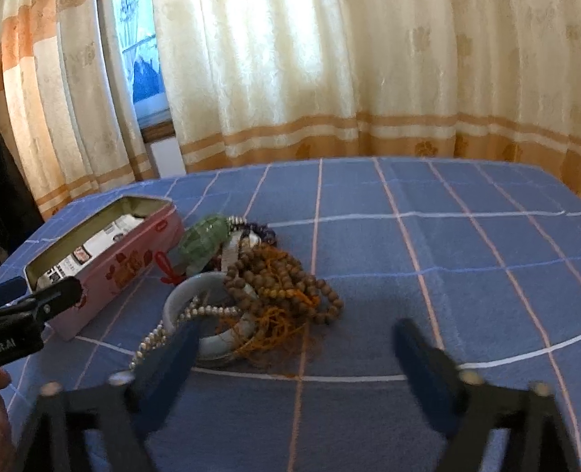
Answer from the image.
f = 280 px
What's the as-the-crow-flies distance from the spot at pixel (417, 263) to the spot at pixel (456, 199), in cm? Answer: About 14.7 cm apart.
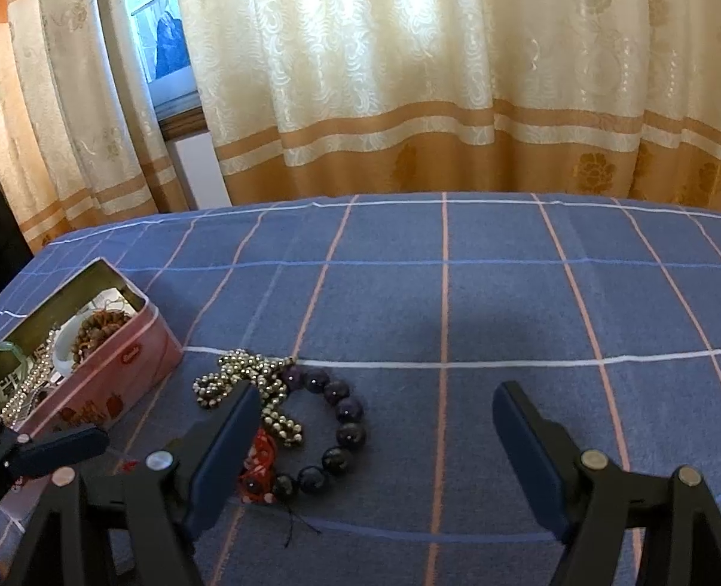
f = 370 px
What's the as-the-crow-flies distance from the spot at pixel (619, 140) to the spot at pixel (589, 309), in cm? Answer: About 51.3 cm apart.
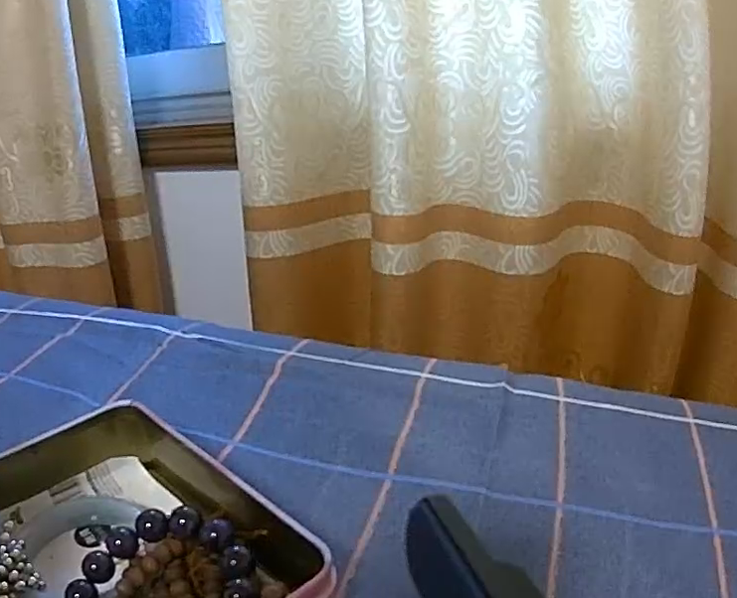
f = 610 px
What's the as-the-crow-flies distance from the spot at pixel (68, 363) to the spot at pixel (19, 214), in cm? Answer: About 45.9 cm apart.
